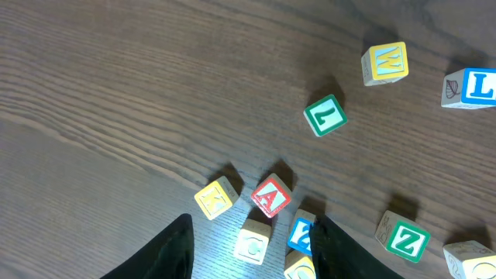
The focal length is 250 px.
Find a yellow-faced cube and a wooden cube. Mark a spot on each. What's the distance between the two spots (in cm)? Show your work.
Yellow-faced cube: pixel (215, 198), depth ≈ 25.0 cm
Wooden cube: pixel (252, 243), depth ≈ 24.5 cm
Gap across the image ≈ 5.6 cm
Depth gap = 25.0 - 24.5 = 0.5 cm
Straight-line distance = √(gap across the image² + depth gap²) = √(5.6² + 0.5²) = 5.6 cm
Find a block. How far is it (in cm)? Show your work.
Location: (384, 61)
Edge pixels: (381, 45), (387, 82)
Span in the image = √((387 - 381)² + (82 - 45)²) = 37 px
Physical span ≈ 3.3 cm
Distance = focal length · physical span / span in the image = 250 · 3.3 / 37 = 22.3 cm
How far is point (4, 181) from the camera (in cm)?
33.2
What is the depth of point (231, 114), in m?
0.277
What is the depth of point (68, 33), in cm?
31.1
